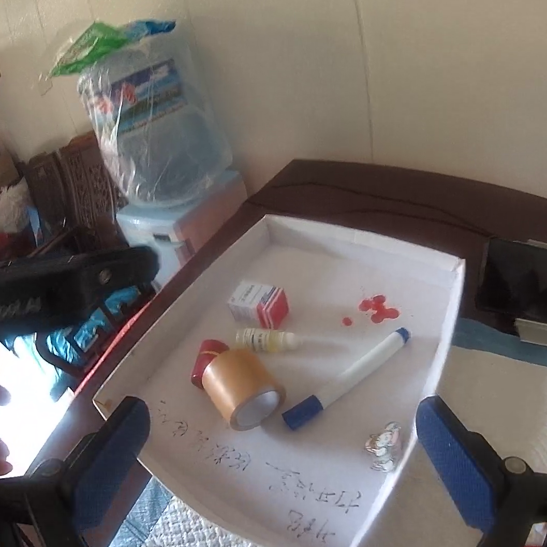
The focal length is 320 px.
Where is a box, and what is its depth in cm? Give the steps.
Pixel: (260, 303)
Edges: (228, 301), (288, 310)
Apparent size = sqrt((288 - 228)^2 + (310 - 301)^2) = 61 px
Real size: about 6.0 cm
Depth = focal length * real size / apparent size = 320 * 6.0 / 61 = 31.5 cm
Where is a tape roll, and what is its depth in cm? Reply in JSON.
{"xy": [241, 386], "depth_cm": 22.3}
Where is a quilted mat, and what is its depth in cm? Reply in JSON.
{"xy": [544, 419], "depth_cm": 19.2}
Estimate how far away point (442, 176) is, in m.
0.491
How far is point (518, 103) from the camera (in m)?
0.352
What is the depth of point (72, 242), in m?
1.185
